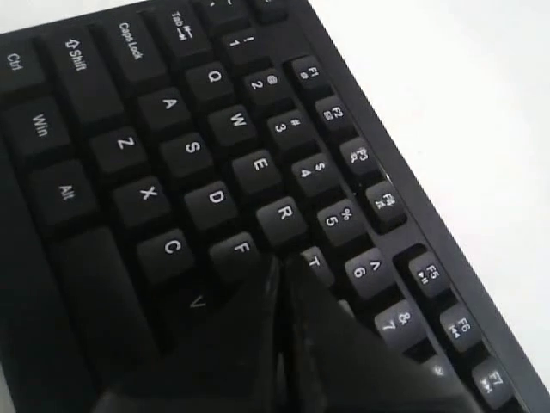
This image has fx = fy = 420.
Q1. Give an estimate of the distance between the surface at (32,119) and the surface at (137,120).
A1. 3.2 cm

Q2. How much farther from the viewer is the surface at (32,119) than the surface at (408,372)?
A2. 7.6 cm

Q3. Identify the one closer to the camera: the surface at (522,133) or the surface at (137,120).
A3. the surface at (137,120)

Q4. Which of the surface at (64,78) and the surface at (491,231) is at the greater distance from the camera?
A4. the surface at (491,231)

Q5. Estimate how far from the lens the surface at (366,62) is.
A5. 20.6 cm

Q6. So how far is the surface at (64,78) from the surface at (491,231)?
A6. 18.2 cm

